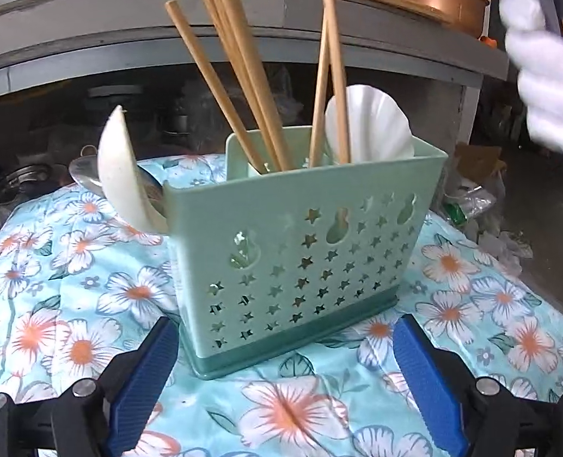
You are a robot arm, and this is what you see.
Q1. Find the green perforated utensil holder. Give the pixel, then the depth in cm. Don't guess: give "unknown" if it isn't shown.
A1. (295, 248), 19 centimeters

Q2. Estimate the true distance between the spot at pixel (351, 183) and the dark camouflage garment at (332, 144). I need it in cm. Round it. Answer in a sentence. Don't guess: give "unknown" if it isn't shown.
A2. unknown

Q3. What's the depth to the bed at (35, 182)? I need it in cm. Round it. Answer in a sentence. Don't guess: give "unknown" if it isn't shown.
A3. unknown

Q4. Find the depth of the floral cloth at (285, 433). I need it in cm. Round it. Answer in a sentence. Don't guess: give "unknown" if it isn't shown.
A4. The z-distance from the camera to the floral cloth at (285, 433) is 17 centimeters.

